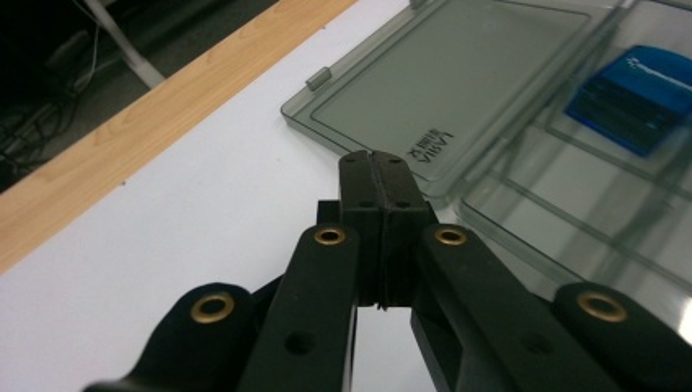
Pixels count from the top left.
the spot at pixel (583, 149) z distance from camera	20.8 centimetres
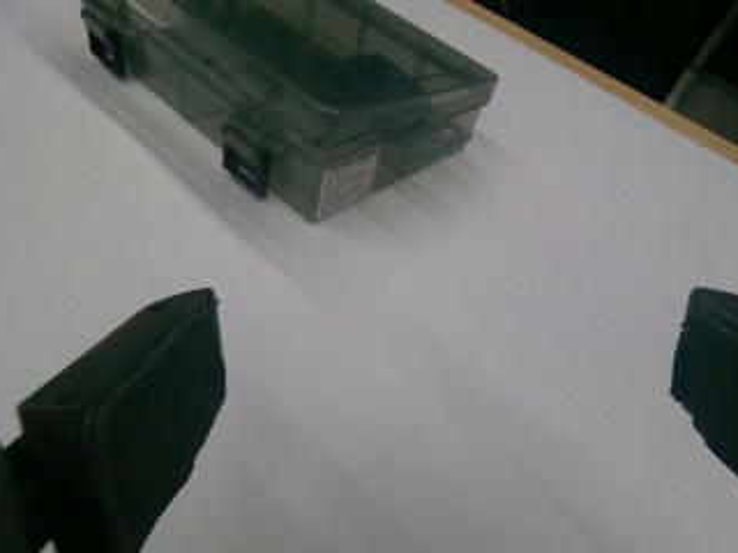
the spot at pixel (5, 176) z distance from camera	21.5 centimetres
